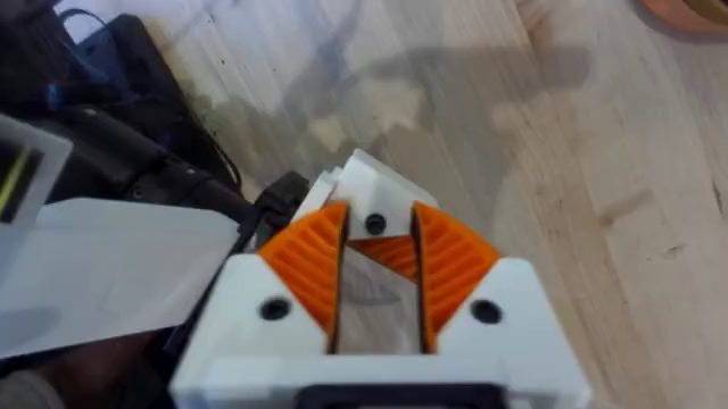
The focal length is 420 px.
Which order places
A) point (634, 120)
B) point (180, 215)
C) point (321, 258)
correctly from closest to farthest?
point (321, 258) < point (180, 215) < point (634, 120)

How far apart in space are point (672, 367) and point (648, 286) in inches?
3.53

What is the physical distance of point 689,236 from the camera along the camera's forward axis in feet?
1.172

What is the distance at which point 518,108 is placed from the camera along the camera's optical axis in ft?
1.142

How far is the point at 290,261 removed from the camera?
138mm

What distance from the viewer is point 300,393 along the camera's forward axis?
9.4 cm

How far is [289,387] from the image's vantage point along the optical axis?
9.5 centimetres

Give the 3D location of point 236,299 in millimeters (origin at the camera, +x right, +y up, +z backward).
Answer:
(-38, -29, -120)

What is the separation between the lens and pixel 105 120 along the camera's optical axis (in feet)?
0.715

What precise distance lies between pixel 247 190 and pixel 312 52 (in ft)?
0.475

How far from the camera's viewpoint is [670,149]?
0.340m

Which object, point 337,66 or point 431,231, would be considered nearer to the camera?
point 431,231

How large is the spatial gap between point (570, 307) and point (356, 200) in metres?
0.293

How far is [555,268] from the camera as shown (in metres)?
0.382

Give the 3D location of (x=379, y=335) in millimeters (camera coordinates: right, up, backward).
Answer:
(11, -141, -428)

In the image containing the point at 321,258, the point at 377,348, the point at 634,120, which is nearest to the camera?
the point at 321,258

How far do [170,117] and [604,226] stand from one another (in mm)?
399

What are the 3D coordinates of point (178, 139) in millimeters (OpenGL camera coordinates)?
(-172, 54, -375)

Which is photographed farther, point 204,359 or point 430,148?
point 430,148

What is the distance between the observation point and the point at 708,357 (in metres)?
0.385

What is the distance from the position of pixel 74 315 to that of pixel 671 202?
418 millimetres

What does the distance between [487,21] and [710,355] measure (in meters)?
0.367
